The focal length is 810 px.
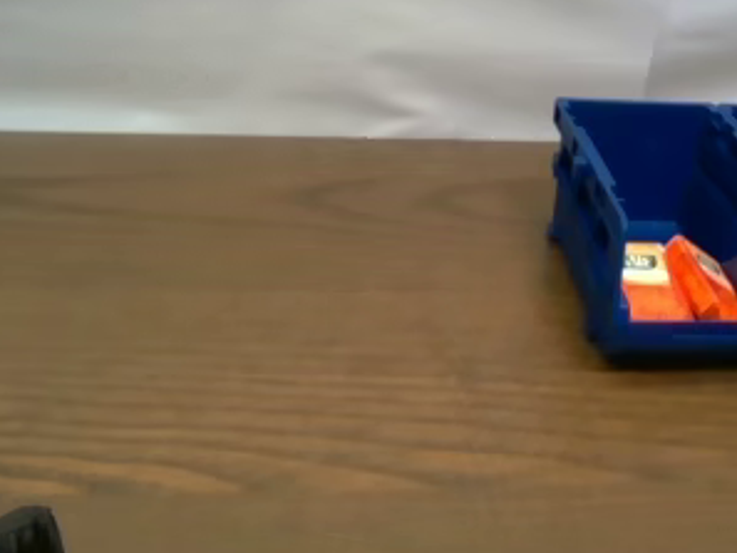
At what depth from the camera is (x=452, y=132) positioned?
620 mm

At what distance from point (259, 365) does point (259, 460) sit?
0.063m

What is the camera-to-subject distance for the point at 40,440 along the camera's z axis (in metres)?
0.354

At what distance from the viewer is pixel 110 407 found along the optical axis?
14.59 inches

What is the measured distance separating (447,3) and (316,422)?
33.9 centimetres

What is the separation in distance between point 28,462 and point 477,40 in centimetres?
40.6

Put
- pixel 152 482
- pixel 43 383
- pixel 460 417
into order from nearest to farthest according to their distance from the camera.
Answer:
1. pixel 152 482
2. pixel 460 417
3. pixel 43 383

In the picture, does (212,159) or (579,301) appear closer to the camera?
(579,301)

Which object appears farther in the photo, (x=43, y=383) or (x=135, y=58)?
(x=135, y=58)

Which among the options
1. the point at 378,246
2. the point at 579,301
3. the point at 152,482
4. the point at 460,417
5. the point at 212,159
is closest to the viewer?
the point at 152,482

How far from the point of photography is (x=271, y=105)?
617 millimetres

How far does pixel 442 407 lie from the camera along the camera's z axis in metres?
0.368

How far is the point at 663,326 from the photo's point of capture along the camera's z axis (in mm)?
366

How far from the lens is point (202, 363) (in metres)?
0.398

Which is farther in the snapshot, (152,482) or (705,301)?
(705,301)

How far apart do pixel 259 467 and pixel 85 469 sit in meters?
0.070

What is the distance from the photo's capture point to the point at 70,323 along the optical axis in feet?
1.393

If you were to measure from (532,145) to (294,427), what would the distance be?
348 mm

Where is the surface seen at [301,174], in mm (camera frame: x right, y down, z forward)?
(-46, -72, 572)

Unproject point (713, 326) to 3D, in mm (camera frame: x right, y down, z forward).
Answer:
(162, 23, 366)

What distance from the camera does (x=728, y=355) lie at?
0.386 metres

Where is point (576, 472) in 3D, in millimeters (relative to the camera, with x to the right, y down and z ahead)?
(88, 83, 334)

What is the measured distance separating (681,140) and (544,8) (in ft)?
0.495
